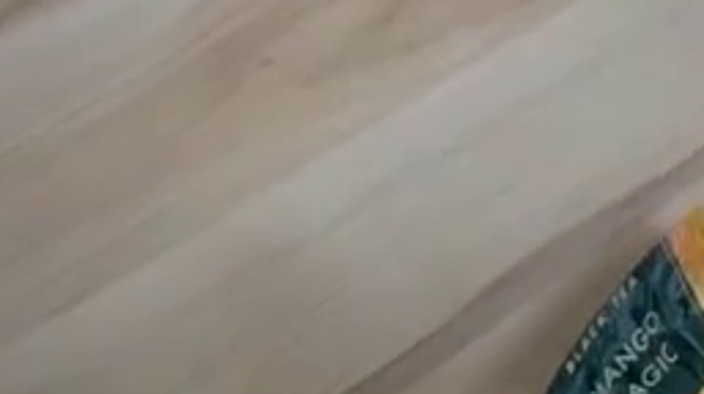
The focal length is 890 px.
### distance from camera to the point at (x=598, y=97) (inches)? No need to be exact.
7 inches

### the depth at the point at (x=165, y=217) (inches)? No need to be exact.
6 inches

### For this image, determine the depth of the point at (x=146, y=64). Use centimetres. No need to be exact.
16 centimetres

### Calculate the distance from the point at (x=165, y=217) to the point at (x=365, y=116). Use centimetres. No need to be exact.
4 centimetres

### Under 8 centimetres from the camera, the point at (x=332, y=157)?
no

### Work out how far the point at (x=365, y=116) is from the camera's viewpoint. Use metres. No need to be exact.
0.16 metres

